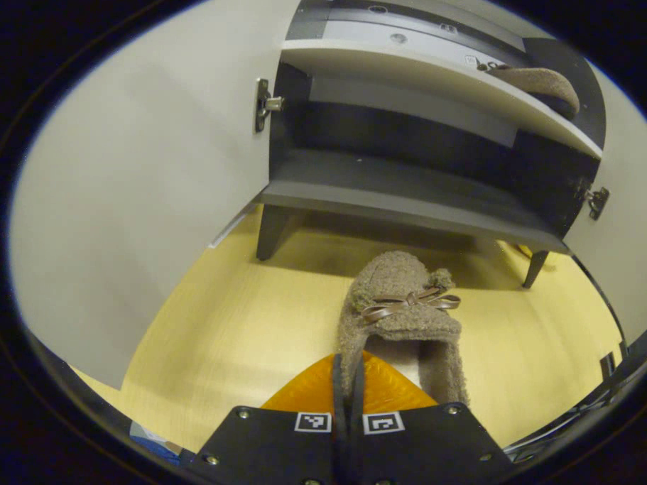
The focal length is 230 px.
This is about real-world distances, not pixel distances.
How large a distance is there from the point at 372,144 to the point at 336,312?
344 millimetres

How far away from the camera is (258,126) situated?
16.3 cm

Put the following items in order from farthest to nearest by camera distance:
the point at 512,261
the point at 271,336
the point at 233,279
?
the point at 512,261 → the point at 233,279 → the point at 271,336

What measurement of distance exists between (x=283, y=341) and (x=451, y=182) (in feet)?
1.143

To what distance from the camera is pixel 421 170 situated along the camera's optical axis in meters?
0.334

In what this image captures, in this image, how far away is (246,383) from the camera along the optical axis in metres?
0.165

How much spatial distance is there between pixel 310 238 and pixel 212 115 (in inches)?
10.36

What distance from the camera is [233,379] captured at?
16.7cm

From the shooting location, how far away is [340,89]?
0.335m

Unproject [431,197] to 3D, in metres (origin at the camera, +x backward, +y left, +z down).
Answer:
(-0.243, -0.127, -0.061)

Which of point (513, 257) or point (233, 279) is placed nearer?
point (233, 279)

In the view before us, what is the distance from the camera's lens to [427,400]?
0.070 m

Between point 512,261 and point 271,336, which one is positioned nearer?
point 271,336

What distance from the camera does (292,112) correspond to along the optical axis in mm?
273

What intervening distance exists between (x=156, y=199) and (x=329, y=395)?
134 mm

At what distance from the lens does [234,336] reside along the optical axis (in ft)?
0.682

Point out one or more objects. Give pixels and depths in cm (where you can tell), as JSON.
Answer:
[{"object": "pale wooden floor", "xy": [226, 329], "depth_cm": 21.3}, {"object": "open shoe cabinet", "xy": [383, 190], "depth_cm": 24.2}, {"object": "brown fuzzy slipper", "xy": [402, 307]}]

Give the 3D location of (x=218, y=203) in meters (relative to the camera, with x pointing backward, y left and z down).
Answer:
(-0.145, 0.074, -0.031)
